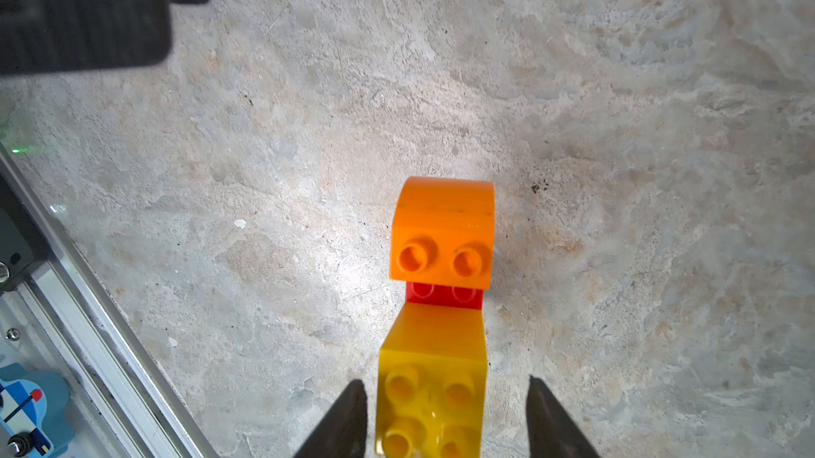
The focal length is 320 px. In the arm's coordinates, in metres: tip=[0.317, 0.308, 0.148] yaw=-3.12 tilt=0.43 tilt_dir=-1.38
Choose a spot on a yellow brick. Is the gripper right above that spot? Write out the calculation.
Yellow brick: pixel (431, 397)
Spot straight below the gripper: (442, 394)
Offset right in the picture ≈ -0.003 m
Offset up in the picture ≈ 0.000 m
Picture right, in the arm's axes = (cos(yaw), sin(yaw)) = (cos(-3.12), sin(-3.12)) = (-1.000, -0.022)
Picture up, in the arm's axes = (-sin(yaw), cos(yaw)) = (0.022, -1.000)
Move = offset right · picture right + offset up · picture up = -0.003 · (-1.000, -0.022) + 0.000 · (0.022, -1.000) = (0.003, 0.000) m
New position = tip + move = (0.317, 0.308) + (0.003, 0.000) = (0.320, 0.308) m
Length of the move = √(0.003² + 0.000²) = 0.003 m
Lined up (within 0.02 m)? 0.003 < 0.02, so yes
